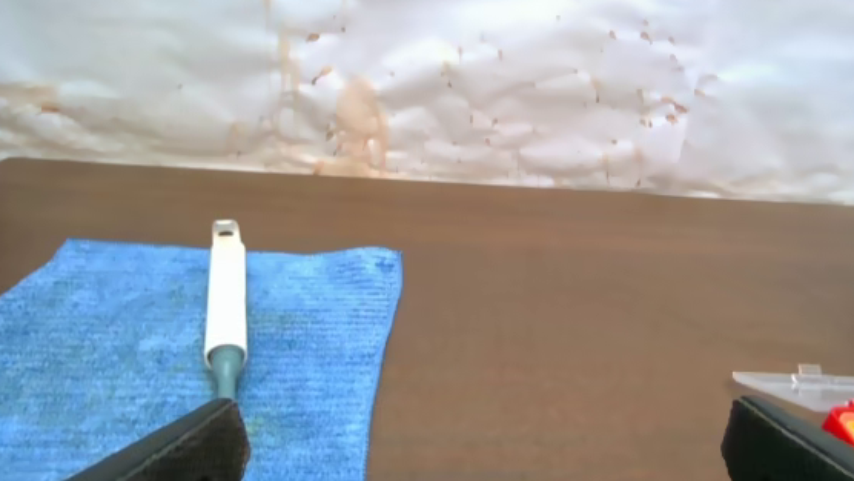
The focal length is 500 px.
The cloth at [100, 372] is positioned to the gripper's left.
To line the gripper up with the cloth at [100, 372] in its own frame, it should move 25 centimeters to the left and 14 centimeters down.
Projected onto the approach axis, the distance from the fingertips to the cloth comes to 16 centimeters.
